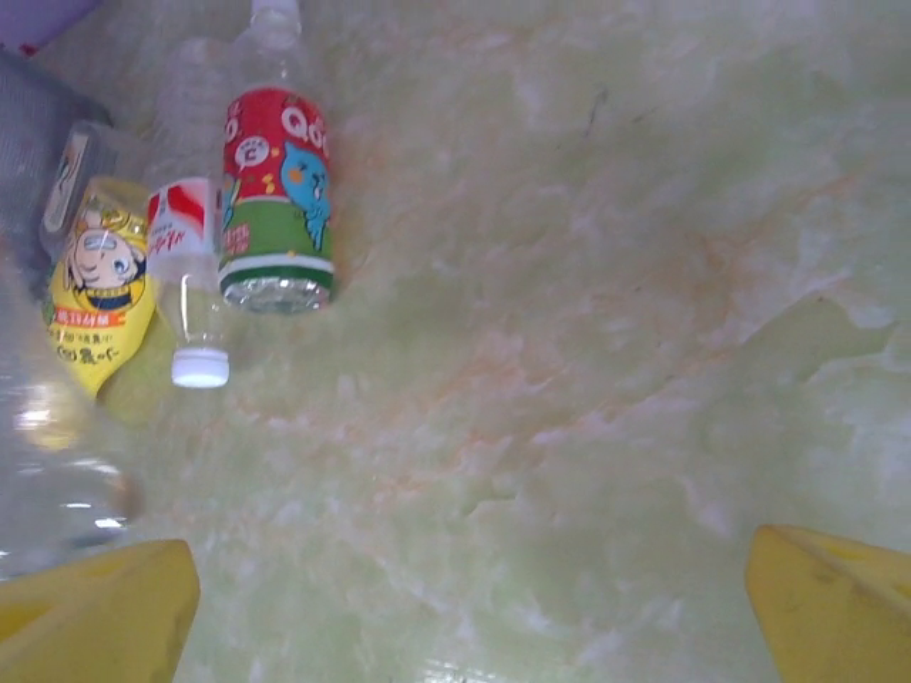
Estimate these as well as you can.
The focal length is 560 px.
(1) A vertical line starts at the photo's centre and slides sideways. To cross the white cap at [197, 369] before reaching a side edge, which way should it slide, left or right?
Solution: Left
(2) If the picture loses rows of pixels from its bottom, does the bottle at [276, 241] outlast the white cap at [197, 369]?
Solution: Yes
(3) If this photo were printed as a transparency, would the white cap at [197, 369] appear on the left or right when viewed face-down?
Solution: Right
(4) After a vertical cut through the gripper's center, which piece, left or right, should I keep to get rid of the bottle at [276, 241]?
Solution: Right
